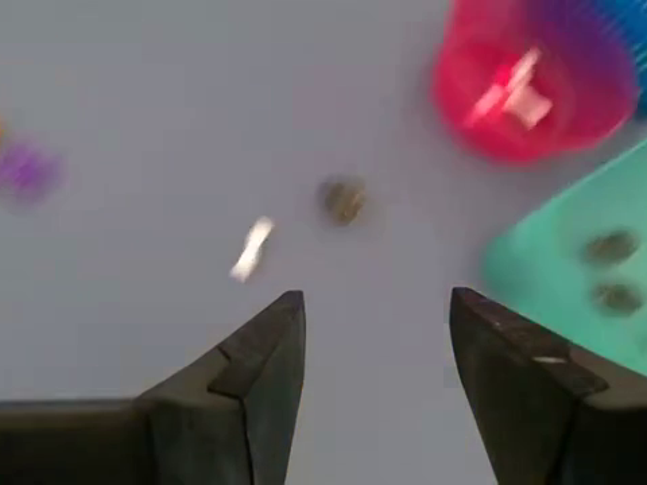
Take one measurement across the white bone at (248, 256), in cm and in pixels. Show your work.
True span: about 3.5 cm
Edges: (238, 279), (266, 217)
Apparent span = sqrt((266 - 238)^2 + (279 - 217)^2) = 68 px
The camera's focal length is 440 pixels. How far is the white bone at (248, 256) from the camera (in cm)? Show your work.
Distance = focal length * true span / apparent span = 440 * 3.5 / 68 = 22.6 cm
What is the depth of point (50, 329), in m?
0.195
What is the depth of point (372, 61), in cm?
27.2
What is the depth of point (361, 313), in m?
0.229
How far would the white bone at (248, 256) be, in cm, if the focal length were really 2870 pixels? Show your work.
Distance = focal length * true span / apparent span = 2870 * 3.5 / 68 = 147.7 cm
